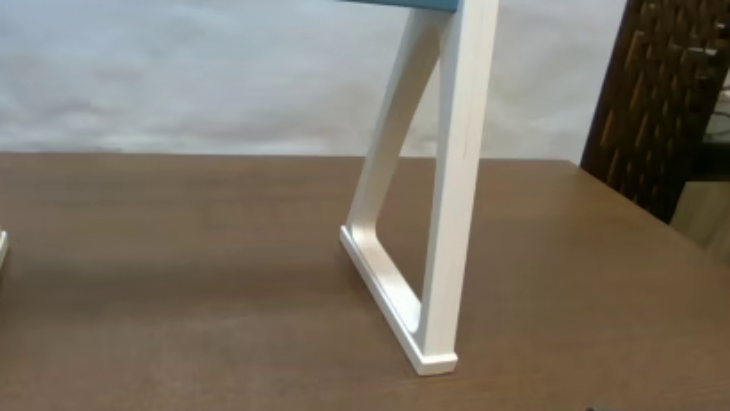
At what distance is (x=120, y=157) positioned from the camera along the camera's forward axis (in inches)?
22.52

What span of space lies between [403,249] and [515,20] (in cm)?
32.9

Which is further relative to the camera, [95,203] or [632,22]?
[632,22]

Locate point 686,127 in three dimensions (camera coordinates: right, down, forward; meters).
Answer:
(0.455, -0.110, 0.879)

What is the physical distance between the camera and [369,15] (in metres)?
0.621

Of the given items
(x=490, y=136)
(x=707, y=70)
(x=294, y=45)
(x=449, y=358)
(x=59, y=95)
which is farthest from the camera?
(x=707, y=70)

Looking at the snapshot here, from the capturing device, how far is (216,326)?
376 millimetres

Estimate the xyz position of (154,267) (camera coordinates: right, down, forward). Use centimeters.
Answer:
(-15.8, 4.6, 42.1)

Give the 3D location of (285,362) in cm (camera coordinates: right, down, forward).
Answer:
(-5.0, 9.9, 35.9)

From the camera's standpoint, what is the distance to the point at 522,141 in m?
0.745

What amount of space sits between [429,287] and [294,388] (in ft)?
0.337

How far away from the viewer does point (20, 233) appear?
0.427 meters

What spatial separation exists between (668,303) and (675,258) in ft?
0.310

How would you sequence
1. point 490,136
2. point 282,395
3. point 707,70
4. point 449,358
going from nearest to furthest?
point 282,395, point 449,358, point 490,136, point 707,70

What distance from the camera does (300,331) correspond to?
388 millimetres

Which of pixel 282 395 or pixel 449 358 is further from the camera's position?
pixel 449 358

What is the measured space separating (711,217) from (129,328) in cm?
97.8

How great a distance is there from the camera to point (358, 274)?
0.460m

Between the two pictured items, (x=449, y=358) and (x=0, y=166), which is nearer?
(x=449, y=358)

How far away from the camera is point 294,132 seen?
2.111 feet

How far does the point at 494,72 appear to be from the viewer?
69.7 cm

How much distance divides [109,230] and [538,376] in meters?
0.340

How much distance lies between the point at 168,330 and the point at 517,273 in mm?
292
